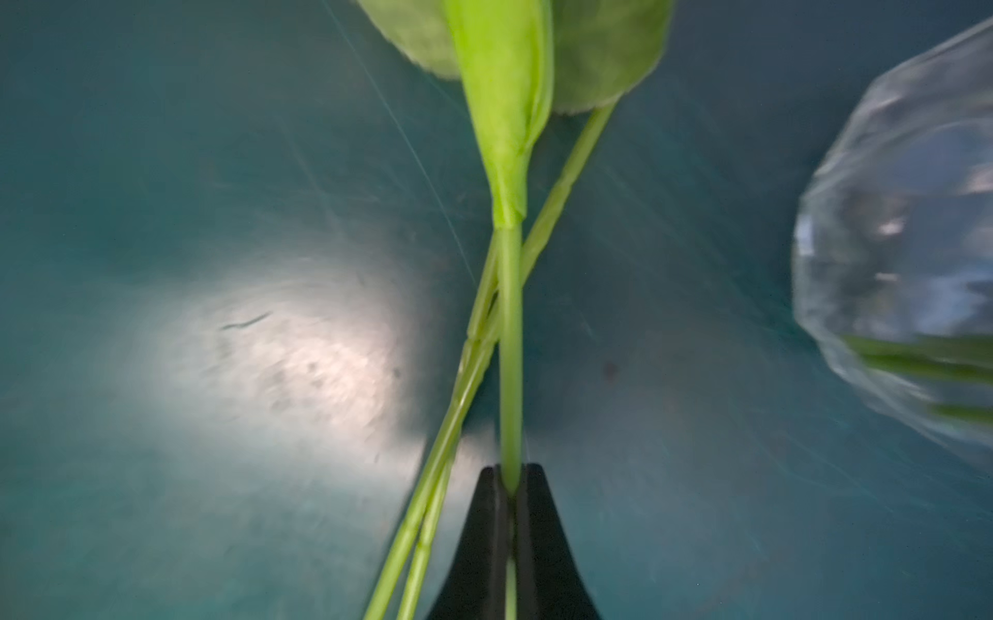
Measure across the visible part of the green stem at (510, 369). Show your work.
Physical span ≈ 6.2 cm
Opposite edges: (507, 228), (513, 495)
Span in the image = √((513 - 507)² + (495 - 228)²) = 267 px
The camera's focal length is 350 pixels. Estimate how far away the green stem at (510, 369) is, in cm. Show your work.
Depth = focal length · physical span / span in the image = 350 · 6.2 / 267 = 8.1 cm
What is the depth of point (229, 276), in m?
0.102
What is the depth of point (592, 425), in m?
0.124
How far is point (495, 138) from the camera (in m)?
0.077
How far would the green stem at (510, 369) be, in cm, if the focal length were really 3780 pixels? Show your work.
Depth = focal length · physical span / span in the image = 3780 · 6.2 / 267 = 87.8 cm
